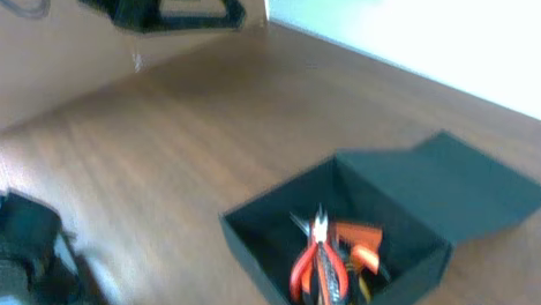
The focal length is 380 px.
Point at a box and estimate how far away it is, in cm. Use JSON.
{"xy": [434, 190], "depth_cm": 49.9}
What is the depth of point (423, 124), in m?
0.677
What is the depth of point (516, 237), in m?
0.485
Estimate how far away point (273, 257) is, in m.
0.503
